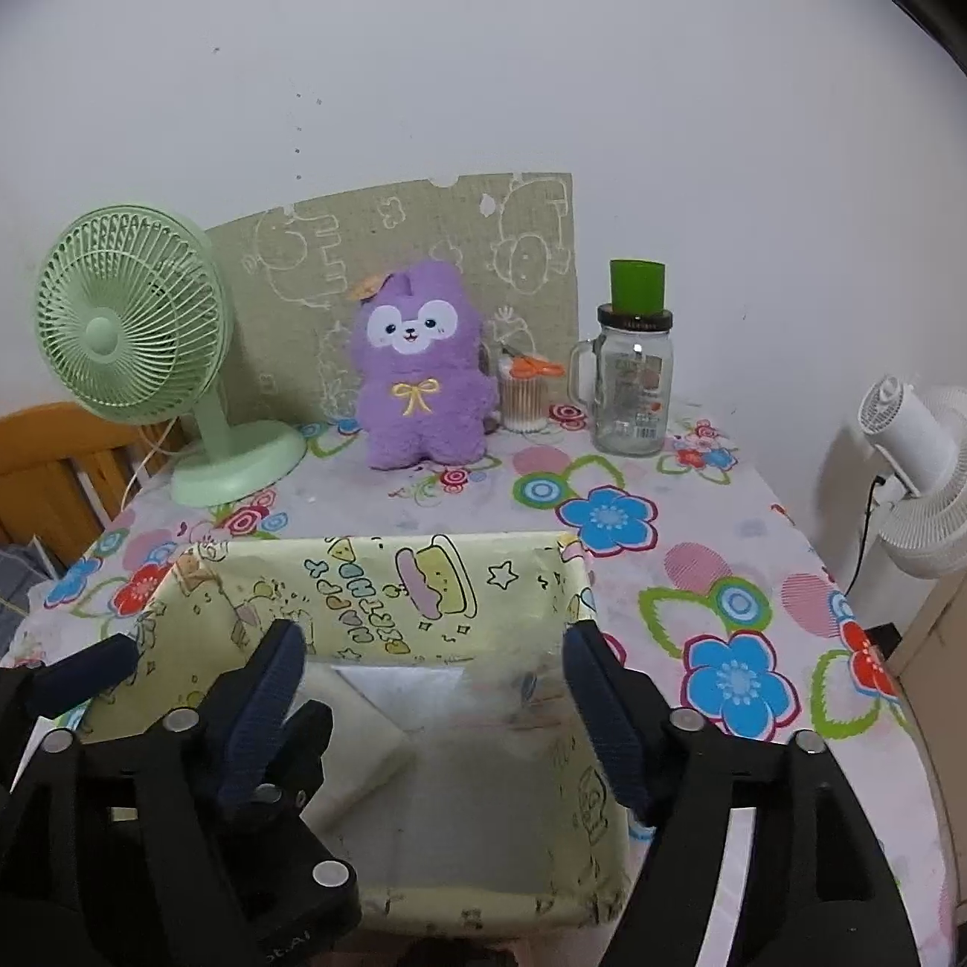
Operator: Judging by the image, how wide do you think the purple plush toy at (x=425, y=397) is? Measure in inches. A rough figure will do.
Robot: 5 inches
Operator: Quick check: how far is the green desk fan at (x=132, y=300) from the green lid at (x=636, y=283)? Measure in inches. A rough figure will do.
Robot: 17 inches
